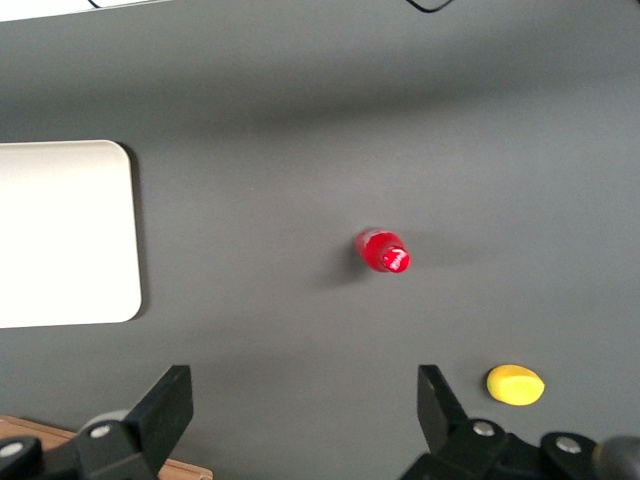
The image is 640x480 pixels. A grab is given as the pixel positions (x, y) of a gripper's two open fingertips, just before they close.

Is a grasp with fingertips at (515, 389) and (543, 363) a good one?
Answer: No

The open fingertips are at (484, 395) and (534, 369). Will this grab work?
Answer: Yes

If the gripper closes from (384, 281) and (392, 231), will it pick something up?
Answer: Yes

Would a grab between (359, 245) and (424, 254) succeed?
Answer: Yes

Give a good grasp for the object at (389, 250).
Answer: [[377, 274], [399, 235]]

